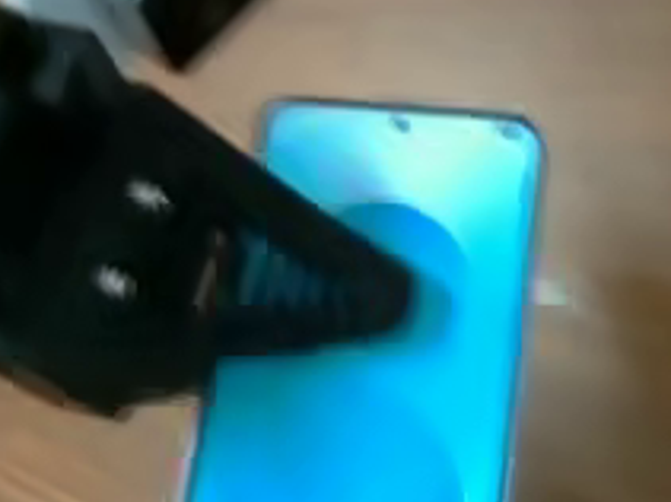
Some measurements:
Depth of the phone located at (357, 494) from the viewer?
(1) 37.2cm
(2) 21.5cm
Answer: 2
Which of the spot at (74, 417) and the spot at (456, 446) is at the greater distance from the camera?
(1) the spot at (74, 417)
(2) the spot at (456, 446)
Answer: 1
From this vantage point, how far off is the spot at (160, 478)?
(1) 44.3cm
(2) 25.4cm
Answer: 1
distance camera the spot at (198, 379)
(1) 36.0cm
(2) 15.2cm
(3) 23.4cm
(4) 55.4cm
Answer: 3
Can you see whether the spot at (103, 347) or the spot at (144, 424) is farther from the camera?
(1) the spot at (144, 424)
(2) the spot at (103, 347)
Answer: 1
